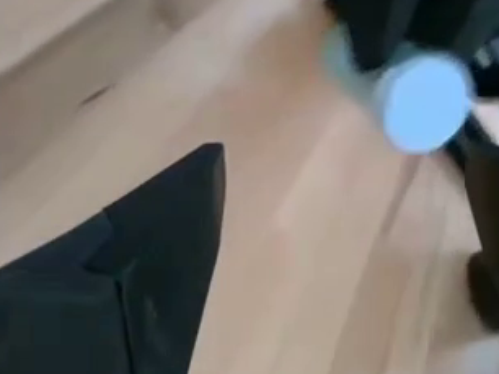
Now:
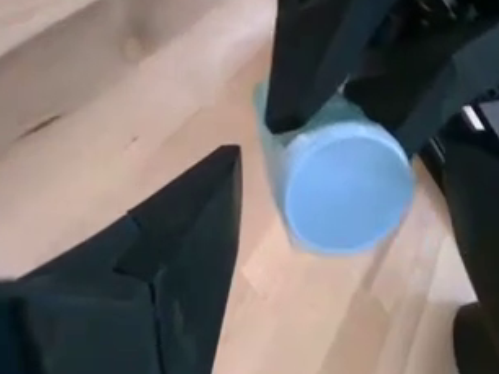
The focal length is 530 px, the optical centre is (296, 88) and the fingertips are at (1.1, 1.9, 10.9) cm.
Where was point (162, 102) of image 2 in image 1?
[191, 74]
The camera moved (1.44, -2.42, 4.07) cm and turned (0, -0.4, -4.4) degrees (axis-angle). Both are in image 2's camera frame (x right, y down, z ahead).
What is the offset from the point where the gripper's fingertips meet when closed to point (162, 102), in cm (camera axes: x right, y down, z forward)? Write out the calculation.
Match in image 1: (191, 74)
Lens distortion: small
With the camera's turn undone = (191, 74) rotated by (0, 0.4, 4.4) degrees = (196, 66)
Shift in y = 66 − 102 = -36 px
Pixels from centre = 66 − 88 = -22 px
Depth = (focal length × move down − pixels from centre × move ahead) ÷ shift = (530 × (-2.42) − (-22) × 4.07) ÷ (-36) = (-1282.6 − (-89.54)) ÷ (-36) = -1193.06 ÷ (-36) = 33.1 cm
Right of the camera = (x − centre x) × depth ÷ focal length = (162 − 296) × 33.1 ÷ 530 = -8.4 cm
Down from the camera = (y − centre y) × depth ÷ focal length = (102 − 88) × 33.1 ÷ 530 = 0.9 cm
From the fingertips = (right, down, depth) − fingertips = (-8.4, 0.9, 33.1) − (1.1, 1.9, 10.9) = (-9.5, -1.0, 22.2) cm
Between the fingers? no
